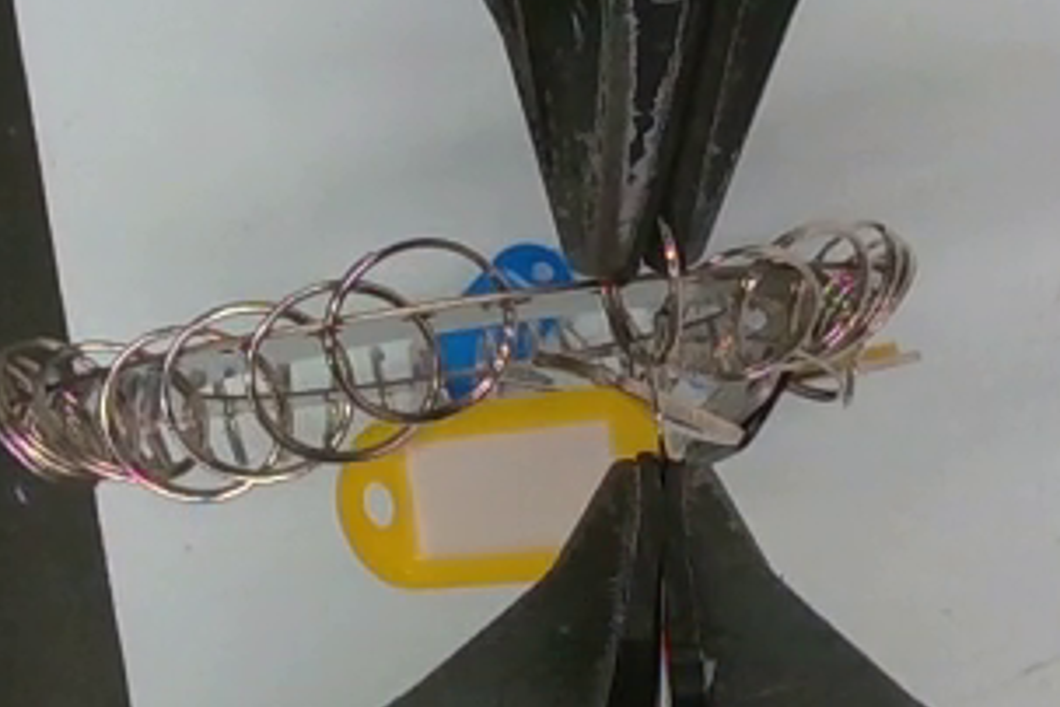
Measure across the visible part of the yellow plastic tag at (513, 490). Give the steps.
True size ≈ 4.1 cm
Opposite edges: (359, 558), (657, 427)
Size in the image = √((657 − 359)² + (558 − 427)²) = 326 px
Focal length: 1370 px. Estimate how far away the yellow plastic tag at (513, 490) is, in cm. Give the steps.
Depth = focal length × true size ÷ size in the image = 1370 × 4.1 ÷ 326 = 17.2 cm
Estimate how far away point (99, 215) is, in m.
0.324
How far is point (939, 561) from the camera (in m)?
0.361
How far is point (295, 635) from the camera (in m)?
0.320
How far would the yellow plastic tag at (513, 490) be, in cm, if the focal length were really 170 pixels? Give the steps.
Depth = focal length × true size ÷ size in the image = 170 × 4.1 ÷ 326 = 2.1 cm
